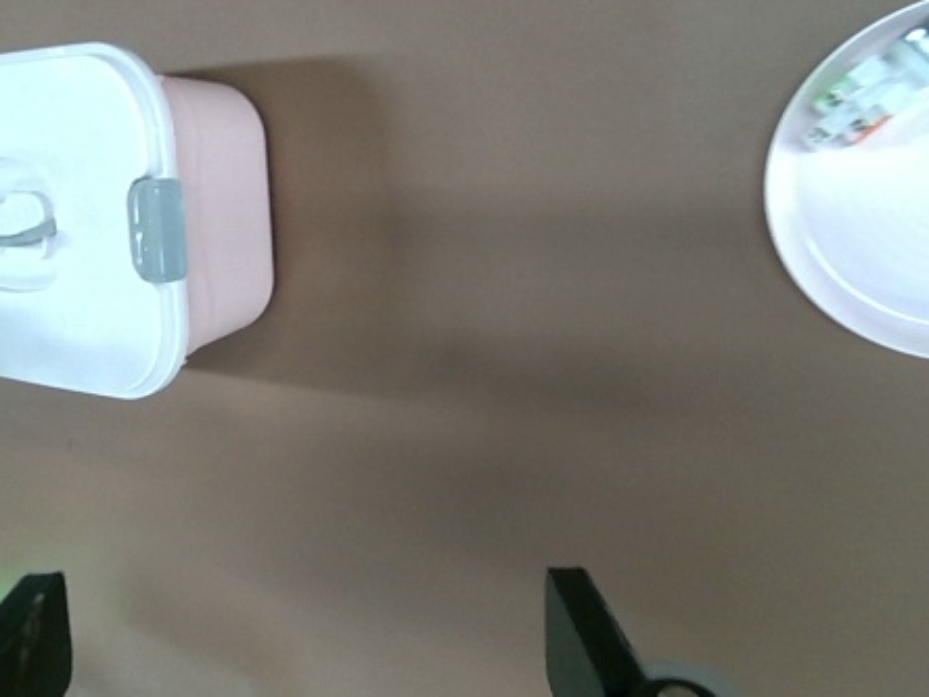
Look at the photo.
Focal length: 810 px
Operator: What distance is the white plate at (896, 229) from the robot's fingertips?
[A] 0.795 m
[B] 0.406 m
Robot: [B]
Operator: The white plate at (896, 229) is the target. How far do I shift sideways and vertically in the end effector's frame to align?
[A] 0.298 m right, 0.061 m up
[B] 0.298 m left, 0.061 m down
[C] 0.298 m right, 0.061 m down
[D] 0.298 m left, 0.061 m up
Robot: [A]
